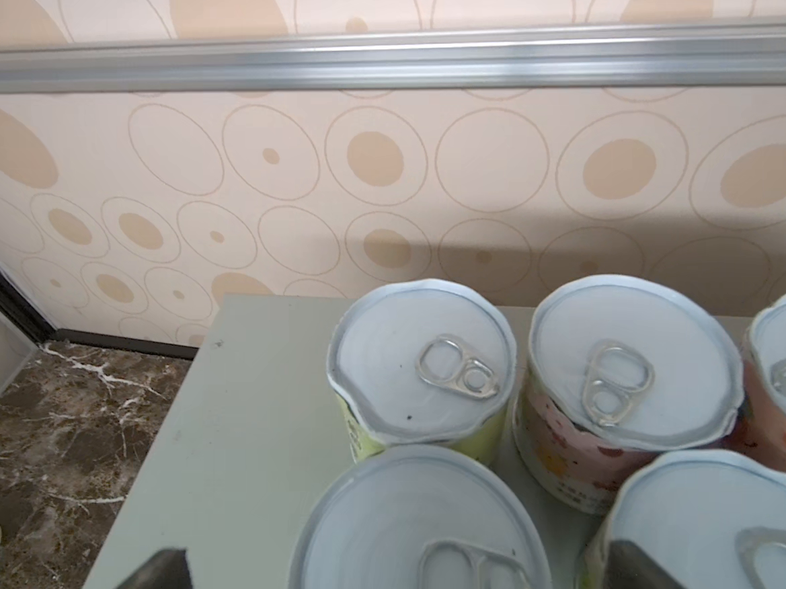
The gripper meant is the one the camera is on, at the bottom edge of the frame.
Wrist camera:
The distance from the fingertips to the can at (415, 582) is 4.3 centimeters.
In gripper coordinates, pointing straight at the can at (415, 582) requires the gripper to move down.
